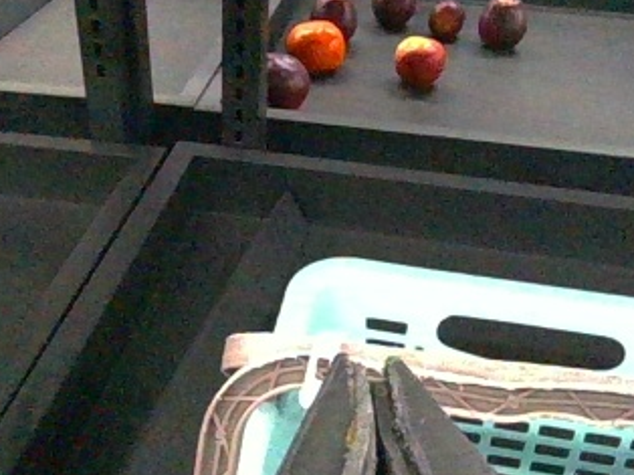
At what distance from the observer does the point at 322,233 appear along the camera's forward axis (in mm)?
863

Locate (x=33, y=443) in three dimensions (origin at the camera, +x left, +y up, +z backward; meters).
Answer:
(0.191, -0.138, -0.540)

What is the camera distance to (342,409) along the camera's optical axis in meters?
0.089

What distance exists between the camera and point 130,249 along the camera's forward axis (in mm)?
718

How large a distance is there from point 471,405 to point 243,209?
2.107 ft

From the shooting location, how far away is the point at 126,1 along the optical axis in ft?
2.687

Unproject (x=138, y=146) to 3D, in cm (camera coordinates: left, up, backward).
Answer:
(20.0, 10.2, -89.2)

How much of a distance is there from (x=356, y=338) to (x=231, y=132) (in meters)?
0.420

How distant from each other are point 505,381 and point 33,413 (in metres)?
0.399

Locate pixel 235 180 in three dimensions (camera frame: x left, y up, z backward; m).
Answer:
(0.088, 0.061, -0.865)

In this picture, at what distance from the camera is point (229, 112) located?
851 mm

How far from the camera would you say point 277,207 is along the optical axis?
2.793ft

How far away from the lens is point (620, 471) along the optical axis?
20.27 inches

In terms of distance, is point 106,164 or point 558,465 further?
point 106,164

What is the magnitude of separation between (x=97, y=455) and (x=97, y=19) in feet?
1.461

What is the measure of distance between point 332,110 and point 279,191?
30.0 cm

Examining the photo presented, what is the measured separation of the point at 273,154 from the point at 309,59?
396 millimetres

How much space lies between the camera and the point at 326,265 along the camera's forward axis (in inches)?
19.21

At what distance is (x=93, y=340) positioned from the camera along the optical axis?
628mm
